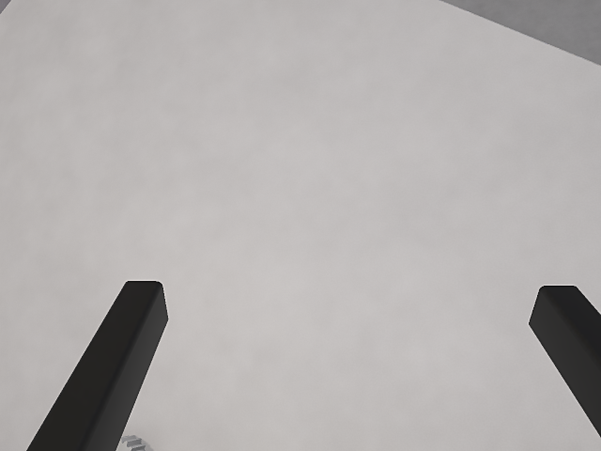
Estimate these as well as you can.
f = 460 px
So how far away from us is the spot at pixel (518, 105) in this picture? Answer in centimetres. 28.5
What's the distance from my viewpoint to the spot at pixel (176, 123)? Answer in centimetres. 37.9
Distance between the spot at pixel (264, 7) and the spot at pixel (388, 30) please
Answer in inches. 4.4
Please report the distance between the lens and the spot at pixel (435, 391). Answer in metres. 0.257
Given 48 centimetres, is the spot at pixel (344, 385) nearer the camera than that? Yes
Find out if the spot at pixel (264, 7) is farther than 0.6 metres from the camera No
